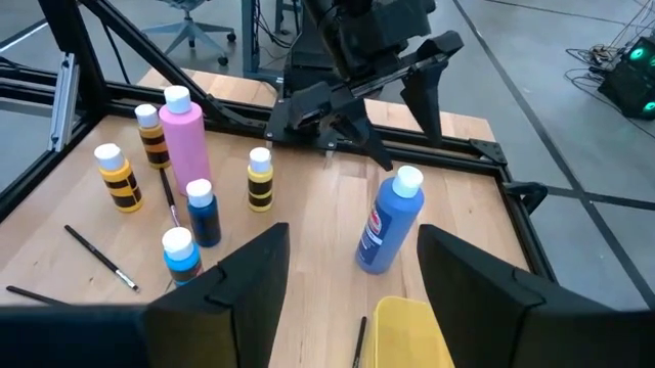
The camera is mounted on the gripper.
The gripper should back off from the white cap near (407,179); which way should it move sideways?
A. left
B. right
A. left
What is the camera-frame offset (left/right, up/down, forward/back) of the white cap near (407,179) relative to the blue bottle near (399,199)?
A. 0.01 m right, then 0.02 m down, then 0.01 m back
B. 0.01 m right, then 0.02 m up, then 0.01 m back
B. 0.01 m right, then 0.02 m up, then 0.01 m back
